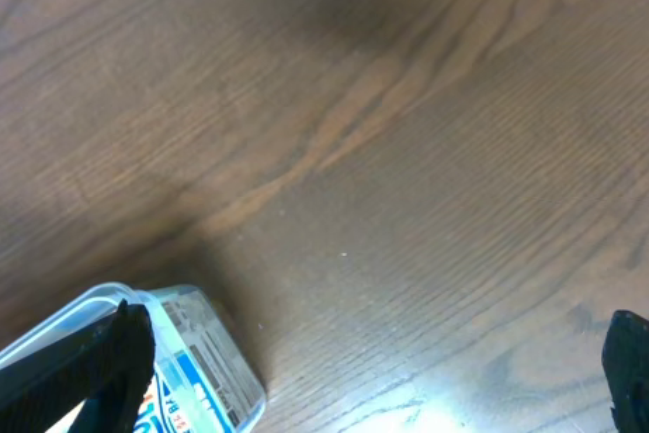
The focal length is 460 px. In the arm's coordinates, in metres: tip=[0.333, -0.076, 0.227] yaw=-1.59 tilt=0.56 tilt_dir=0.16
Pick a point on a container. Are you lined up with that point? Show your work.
Container: at (205, 397)
Going straight down, the gripper lands at: (416, 266)
Offset right in the picture ≈ -0.125 m
Offset up in the picture ≈ -0.075 m
Picture right, in the arm's axes = (cos(yaw), sin(yaw)) = (cos(-1.59), sin(-1.59)) = (-0.019, -1.000)
Picture up, in the arm's axes = (-sin(yaw), cos(yaw)) = (1.000, -0.019)
Move = offset right · picture right + offset up · picture up = -0.125 · (-0.019, -1.000) + (-0.075) · (1.000, -0.019) = (-0.073, 0.126) m
Target = tip + move = (0.333, -0.076) + (-0.073, 0.126) = (0.260, 0.050) m
Distance to move = √((-0.073)² + 0.126²) = 0.146 m
Lined up (within 0.02 m)? 0.146 ≥ 0.02, so no
